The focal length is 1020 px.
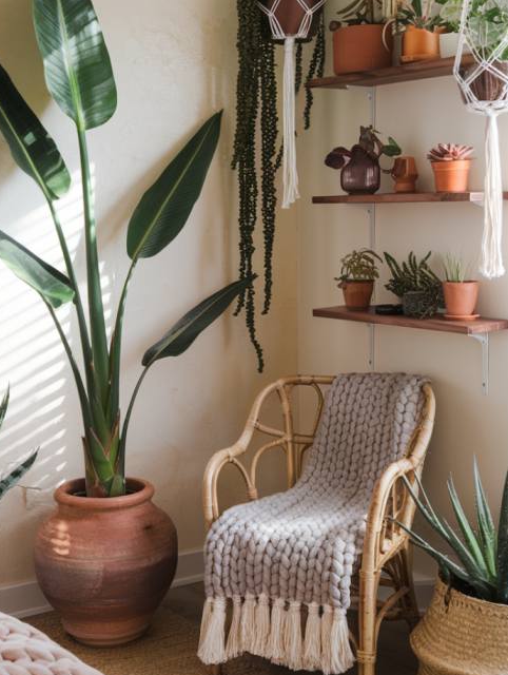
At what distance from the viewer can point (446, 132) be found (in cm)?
308

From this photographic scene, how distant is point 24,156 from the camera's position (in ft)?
9.48

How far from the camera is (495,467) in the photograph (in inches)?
119

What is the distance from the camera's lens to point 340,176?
3.30 m

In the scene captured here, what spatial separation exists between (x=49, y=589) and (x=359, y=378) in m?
1.14

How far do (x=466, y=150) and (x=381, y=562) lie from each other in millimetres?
1173

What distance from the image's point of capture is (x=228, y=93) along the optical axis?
11.5 feet

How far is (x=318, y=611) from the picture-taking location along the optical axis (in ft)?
8.81

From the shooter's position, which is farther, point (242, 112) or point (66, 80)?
point (242, 112)

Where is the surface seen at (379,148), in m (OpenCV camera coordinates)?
(0.40, -0.60, 3.20)

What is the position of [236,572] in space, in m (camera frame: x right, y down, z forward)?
(-0.05, 0.63, 2.77)

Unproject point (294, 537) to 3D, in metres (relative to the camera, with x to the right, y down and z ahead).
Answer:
(0.11, 0.53, 2.73)

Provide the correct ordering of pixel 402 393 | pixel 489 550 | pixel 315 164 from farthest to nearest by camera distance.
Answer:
pixel 315 164 → pixel 402 393 → pixel 489 550

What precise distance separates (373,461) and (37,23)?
63.0 inches

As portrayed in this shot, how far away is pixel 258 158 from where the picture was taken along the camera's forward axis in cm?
357

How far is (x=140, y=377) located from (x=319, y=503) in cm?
71

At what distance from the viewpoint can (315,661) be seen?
105 inches

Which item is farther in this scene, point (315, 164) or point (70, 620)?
point (315, 164)

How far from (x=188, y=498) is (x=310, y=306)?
0.81m

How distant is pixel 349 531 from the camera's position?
8.92ft

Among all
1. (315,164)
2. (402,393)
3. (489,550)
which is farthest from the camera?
(315,164)

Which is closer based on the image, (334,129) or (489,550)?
(489,550)

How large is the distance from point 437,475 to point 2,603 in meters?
1.43
